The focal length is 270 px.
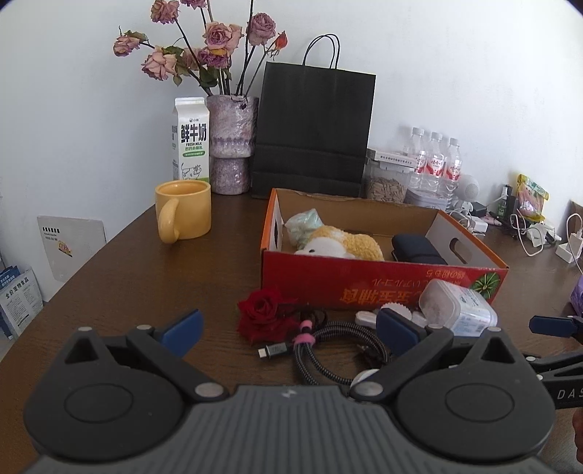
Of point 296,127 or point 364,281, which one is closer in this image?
point 364,281

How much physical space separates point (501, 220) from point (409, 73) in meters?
0.546

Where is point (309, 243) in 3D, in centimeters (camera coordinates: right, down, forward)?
(2.3, 0.0, 32.0)

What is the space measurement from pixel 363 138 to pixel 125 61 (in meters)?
0.715

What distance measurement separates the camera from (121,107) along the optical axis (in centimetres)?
62.3

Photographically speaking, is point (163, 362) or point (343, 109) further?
point (343, 109)

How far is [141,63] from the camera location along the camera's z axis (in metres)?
0.567

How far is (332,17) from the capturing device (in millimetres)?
521

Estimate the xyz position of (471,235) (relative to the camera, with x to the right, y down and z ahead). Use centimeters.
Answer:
(29.5, -1.3, 37.1)

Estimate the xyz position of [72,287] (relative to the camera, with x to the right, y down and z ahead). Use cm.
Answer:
(-28.4, 5.8, 26.9)

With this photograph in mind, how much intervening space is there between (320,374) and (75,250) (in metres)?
1.077

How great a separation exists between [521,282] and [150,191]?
97.6 cm

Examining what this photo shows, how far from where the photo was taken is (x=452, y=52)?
0.533 meters

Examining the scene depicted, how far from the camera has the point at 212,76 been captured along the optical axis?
1.660ft

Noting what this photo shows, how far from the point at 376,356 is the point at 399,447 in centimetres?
20.8

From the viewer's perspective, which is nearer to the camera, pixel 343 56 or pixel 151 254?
pixel 151 254

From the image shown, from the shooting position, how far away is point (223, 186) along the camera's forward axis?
24.81 inches

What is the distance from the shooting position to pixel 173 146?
0.541 meters

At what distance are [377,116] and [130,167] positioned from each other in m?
0.731

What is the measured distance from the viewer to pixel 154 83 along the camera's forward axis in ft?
1.963

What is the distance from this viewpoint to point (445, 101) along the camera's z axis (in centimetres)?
60.5

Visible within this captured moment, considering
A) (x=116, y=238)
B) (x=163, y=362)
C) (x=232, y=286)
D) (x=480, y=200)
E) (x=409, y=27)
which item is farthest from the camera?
(x=480, y=200)

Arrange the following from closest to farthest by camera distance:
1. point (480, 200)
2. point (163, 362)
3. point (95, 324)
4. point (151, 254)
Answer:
point (163, 362) < point (95, 324) < point (151, 254) < point (480, 200)
